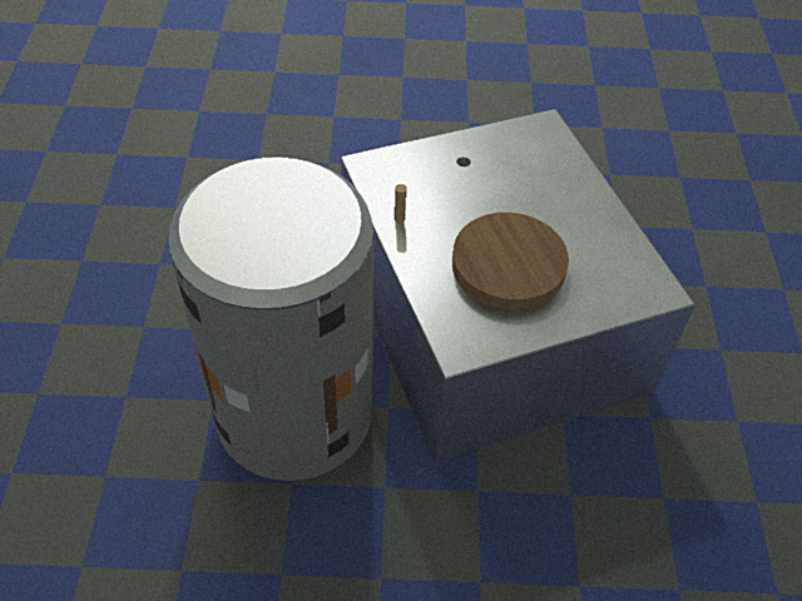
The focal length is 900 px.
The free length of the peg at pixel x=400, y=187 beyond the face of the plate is 0.018 meters.
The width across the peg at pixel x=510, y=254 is 0.045 meters.
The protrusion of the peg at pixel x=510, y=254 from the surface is 0.007 meters.
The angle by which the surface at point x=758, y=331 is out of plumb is 90°.
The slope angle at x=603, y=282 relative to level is 0°.
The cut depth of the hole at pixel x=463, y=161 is 0.005 meters.
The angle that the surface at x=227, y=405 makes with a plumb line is 0°.
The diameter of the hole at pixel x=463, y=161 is 0.007 meters.
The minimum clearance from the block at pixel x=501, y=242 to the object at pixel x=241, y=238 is 0.015 meters.
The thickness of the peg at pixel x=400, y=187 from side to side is 0.005 meters.
